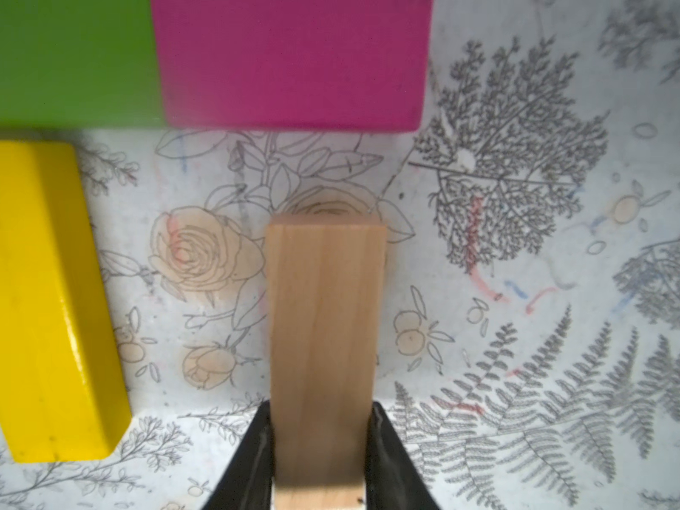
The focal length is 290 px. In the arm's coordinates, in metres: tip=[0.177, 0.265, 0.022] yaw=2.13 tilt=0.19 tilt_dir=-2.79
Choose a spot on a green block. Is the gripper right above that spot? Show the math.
Green block: at (19, 62)
Where the gripper would land: (321, 418)
Offset right in the image ≈ -0.065 m
Offset up in the image ≈ 0.095 m
Image right, in the arm's axes = (cos(yaw), sin(yaw)) = (cos(2.13), sin(2.13)) = (-0.531, 0.848)
Image up, in the arm's axes = (-sin(yaw), cos(yaw)) = (-0.848, -0.531)
Move = offset right · image right + offset up · image up = -0.065 · (-0.531, 0.848) + 0.095 · (-0.848, -0.531) = (-0.046, -0.106) m
New position = tip + move = (0.177, 0.265) + (-0.046, -0.106) = (0.131, 0.159) m
Length of the move = √((-0.046)² + (-0.106)²) = 0.116 m
Lined up (within 0.02 m)? 0.116 ≥ 0.02, so no
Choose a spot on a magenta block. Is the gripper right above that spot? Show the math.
Magenta block: at (274, 64)
Where the gripper would land: (321, 418)
Offset right in the image ≈ -0.011 m
Offset up in the image ≈ 0.095 m
Image right, in the arm's axes = (cos(yaw), sin(yaw)) = (cos(2.13), sin(2.13)) = (-0.531, 0.848)
Image up, in the arm's axes = (-sin(yaw), cos(yaw)) = (-0.848, -0.531)
Move = offset right · image right + offset up · image up = -0.011 · (-0.531, 0.848) + 0.095 · (-0.848, -0.531) = (-0.075, -0.060) m
New position = tip + move = (0.177, 0.265) + (-0.075, -0.060) = (0.102, 0.205) m
Length of the move = √((-0.075)² + (-0.060)²) = 0.096 m
Lined up (within 0.02 m)? 0.096 ≥ 0.02, so no
